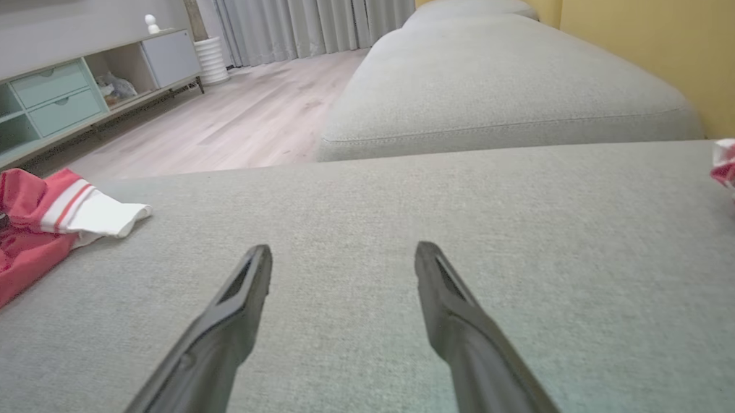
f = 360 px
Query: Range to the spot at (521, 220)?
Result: 233 millimetres.
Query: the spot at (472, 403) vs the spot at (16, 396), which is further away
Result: The spot at (16, 396).
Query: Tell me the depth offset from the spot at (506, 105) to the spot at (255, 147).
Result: 1029 millimetres.
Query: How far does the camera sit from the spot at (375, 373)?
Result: 152 millimetres.
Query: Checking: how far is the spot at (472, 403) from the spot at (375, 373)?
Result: 95 millimetres.
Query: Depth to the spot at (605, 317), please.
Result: 164 millimetres.
